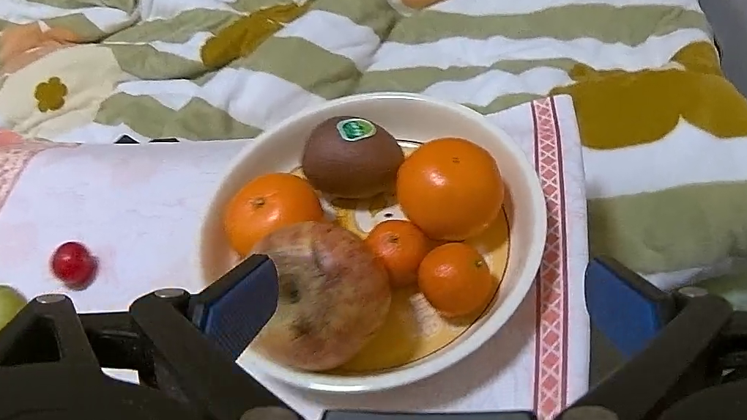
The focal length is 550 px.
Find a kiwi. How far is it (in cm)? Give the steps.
Location: (351, 155)
Edge pixels: (344, 198), (360, 118)
Size in pixels = sqrt((360 - 344)^2 + (198 - 118)^2) = 82 px
Actual size ≈ 5.0 cm
Depth = focal length * actual size / size in pixels = 550 * 5.0 / 82 = 33.5 cm
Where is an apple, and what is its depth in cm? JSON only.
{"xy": [324, 294], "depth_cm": 22.5}
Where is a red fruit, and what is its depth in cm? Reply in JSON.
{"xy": [74, 262], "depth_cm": 30.9}
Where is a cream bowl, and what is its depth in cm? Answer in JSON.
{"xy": [526, 195], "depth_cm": 29.8}
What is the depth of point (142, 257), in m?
0.331
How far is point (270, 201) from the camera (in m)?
0.289
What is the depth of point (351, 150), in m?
0.321
